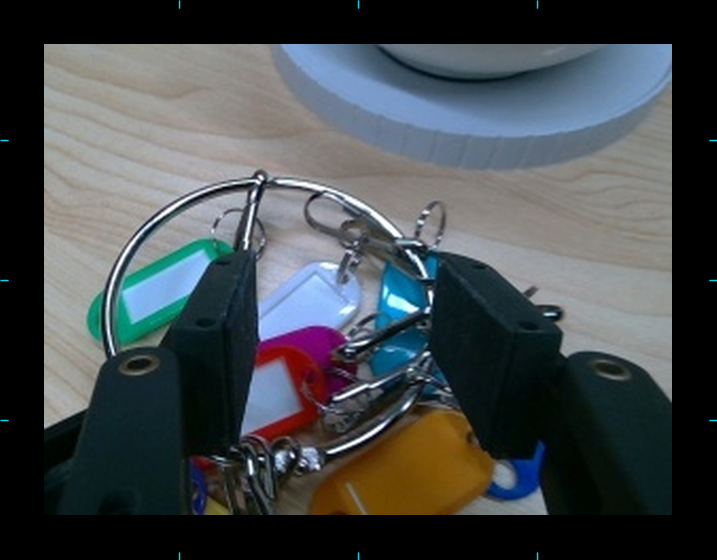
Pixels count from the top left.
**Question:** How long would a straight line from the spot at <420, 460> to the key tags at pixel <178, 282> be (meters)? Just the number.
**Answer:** 0.083

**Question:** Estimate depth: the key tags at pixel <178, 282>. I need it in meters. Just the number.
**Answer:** 0.134

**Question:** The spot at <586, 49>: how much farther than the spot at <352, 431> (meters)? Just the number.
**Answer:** 0.025

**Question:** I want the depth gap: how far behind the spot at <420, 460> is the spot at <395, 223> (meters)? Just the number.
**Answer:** 0.042

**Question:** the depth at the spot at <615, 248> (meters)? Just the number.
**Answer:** 0.154

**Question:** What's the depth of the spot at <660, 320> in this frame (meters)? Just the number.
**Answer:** 0.143

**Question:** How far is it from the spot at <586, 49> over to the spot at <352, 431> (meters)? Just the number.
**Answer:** 0.129

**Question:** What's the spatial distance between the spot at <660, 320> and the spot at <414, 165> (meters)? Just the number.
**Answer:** 0.088

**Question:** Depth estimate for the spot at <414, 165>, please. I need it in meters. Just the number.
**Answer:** 0.167

